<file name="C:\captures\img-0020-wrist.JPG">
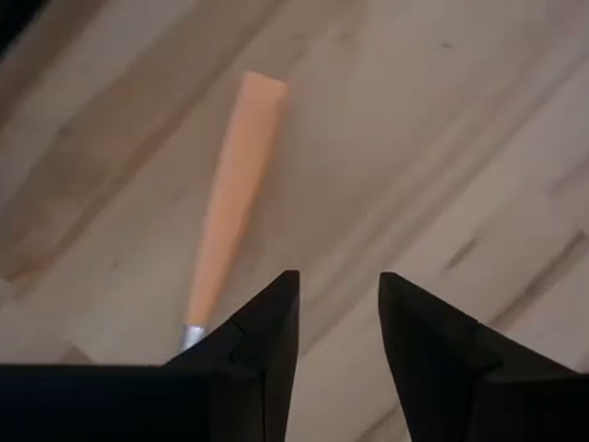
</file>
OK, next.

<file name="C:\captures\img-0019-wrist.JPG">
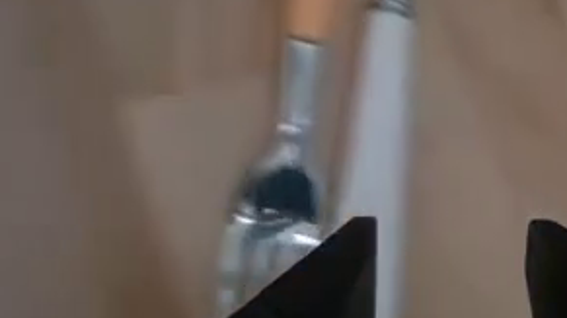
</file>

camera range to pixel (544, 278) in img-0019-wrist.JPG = 90 mm
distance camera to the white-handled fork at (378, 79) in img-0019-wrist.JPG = 170 mm
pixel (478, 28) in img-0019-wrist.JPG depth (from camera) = 184 mm
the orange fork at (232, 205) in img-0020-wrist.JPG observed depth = 170 mm
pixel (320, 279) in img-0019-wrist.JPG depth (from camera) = 81 mm
